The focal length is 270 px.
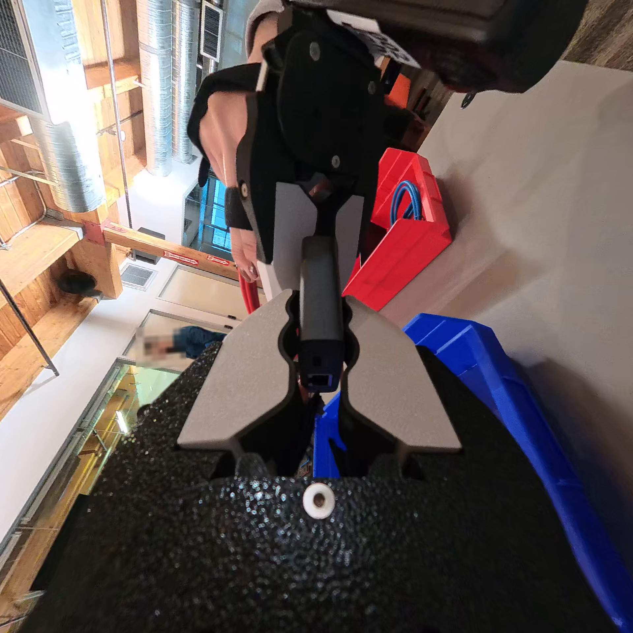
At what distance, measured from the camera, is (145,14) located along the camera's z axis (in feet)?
10.226

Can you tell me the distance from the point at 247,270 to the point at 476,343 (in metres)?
0.219

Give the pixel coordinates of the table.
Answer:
(548, 205)

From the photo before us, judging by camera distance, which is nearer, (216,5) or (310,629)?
(310,629)

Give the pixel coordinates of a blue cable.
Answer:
(407,202)

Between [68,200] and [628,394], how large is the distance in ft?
11.484

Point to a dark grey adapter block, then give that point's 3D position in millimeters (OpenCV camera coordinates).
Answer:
(320,308), at (1, -3, 103)

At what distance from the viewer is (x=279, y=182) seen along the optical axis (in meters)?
0.126

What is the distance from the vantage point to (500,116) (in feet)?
1.251

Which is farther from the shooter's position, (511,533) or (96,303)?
(96,303)

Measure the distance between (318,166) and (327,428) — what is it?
15.82 inches

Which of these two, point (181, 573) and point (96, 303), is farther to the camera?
point (96, 303)

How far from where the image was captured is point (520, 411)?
20.4cm

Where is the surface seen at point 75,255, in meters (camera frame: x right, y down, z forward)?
(-3.280, -0.833, 3.617)

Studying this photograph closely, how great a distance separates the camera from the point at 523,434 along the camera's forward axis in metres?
0.193

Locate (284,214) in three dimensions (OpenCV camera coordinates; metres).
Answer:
(-0.016, -0.051, 0.134)

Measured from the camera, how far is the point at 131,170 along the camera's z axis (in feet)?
13.980

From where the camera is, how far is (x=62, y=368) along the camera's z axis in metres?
3.375

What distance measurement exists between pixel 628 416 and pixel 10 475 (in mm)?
4379

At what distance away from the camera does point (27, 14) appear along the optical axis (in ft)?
4.963
